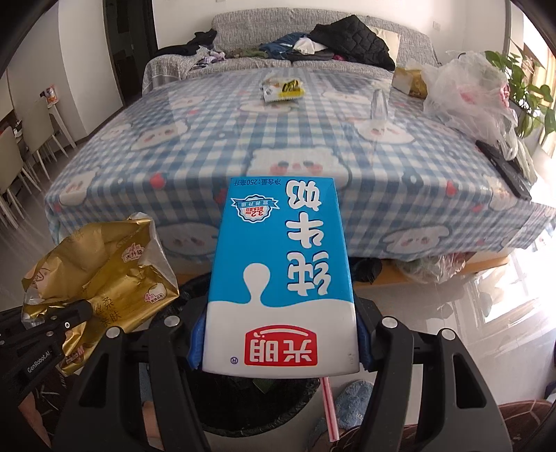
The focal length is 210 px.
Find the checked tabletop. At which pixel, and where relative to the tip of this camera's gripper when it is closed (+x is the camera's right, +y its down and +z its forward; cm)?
[209, 139], offset (-9.6, -14.8, 11.9)

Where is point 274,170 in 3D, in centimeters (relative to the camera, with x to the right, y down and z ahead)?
(-0.9, -5.4, 20.2)

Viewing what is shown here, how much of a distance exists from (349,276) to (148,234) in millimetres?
154

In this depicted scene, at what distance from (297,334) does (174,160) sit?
233 mm

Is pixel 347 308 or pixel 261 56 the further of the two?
pixel 261 56

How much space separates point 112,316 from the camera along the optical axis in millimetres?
120

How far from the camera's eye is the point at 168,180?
203mm

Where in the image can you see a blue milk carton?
(281, 264)

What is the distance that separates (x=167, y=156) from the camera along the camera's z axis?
23.0 cm

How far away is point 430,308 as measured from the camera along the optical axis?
1.772 feet

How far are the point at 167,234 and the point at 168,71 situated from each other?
4.023ft

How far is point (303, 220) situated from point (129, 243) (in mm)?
141

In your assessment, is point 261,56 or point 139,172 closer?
point 139,172

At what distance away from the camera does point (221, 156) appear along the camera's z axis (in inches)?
8.71

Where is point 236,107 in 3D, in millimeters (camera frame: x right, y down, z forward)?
(-80, -201, 317)

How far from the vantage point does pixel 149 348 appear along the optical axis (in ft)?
0.18

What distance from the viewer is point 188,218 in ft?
0.80

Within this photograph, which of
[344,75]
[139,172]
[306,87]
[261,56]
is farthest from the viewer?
[261,56]

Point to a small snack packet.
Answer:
(283,89)

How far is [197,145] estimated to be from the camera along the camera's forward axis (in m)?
0.24
